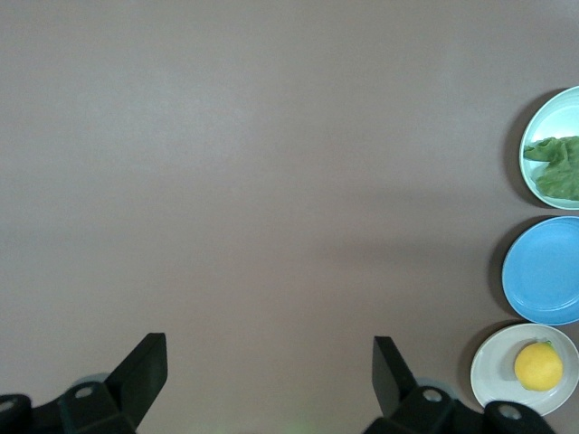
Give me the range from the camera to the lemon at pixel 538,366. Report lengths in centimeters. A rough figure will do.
60 centimeters

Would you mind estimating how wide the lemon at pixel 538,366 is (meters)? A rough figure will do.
0.08 meters

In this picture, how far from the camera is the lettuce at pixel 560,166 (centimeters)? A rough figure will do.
57 centimeters

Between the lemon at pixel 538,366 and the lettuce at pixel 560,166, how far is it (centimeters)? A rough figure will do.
34 centimeters

